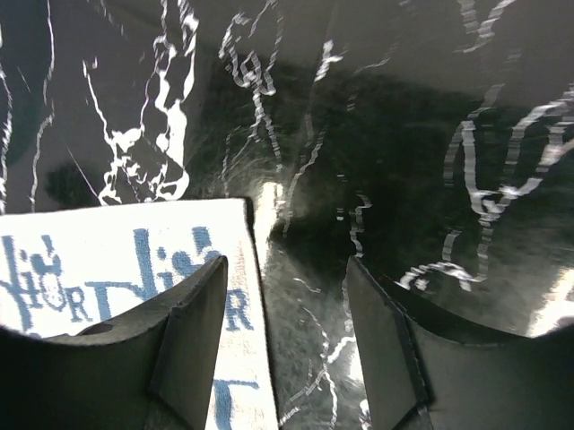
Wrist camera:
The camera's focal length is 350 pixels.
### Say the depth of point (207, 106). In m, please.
Roughly 0.170 meters.

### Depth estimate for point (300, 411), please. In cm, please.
It's 18.6 centimeters away.

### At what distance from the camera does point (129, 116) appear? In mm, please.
186 millimeters from the camera.

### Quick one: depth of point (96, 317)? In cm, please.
Around 21.9 centimeters.

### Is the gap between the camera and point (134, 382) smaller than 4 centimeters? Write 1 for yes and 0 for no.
0

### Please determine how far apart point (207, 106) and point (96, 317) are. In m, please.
roughly 0.151 meters

